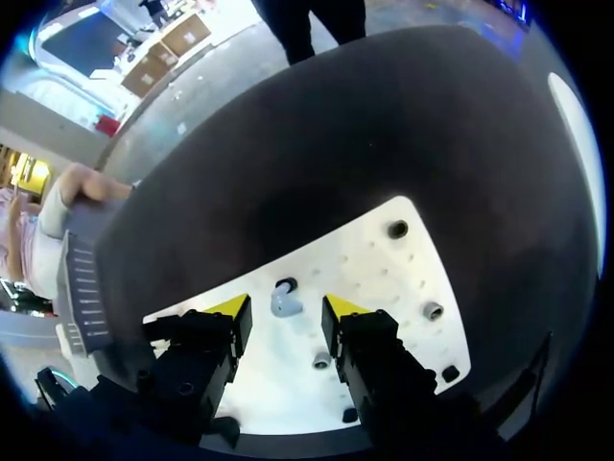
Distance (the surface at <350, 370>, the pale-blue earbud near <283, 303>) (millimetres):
49
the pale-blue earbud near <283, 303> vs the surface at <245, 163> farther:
surface at <245, 163>
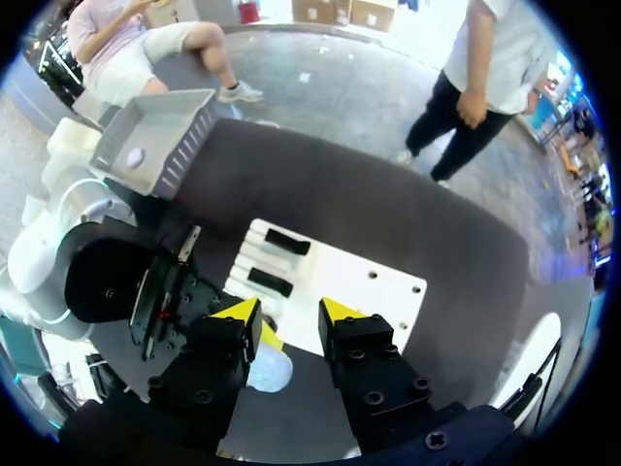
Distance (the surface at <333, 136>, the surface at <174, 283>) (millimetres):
1283
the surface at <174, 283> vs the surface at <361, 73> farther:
surface at <361, 73>
